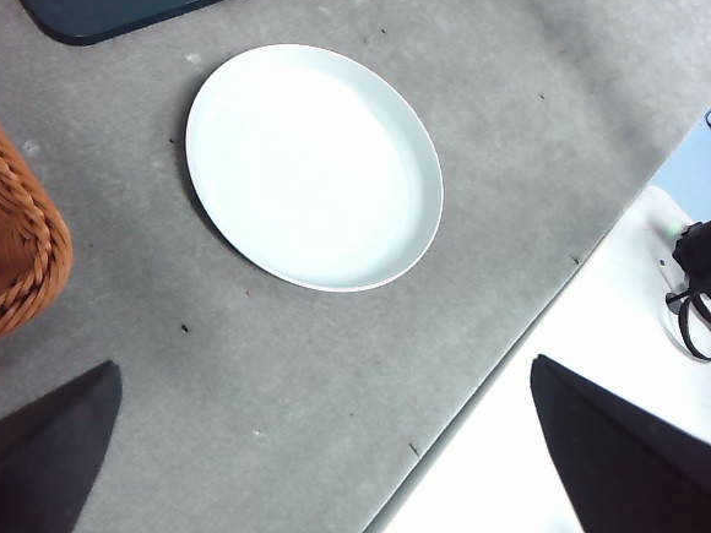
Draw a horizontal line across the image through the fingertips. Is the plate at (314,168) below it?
no
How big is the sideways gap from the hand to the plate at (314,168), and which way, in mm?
11 mm left
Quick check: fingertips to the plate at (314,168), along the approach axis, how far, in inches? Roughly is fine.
11 in
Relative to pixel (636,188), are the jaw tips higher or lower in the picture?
lower
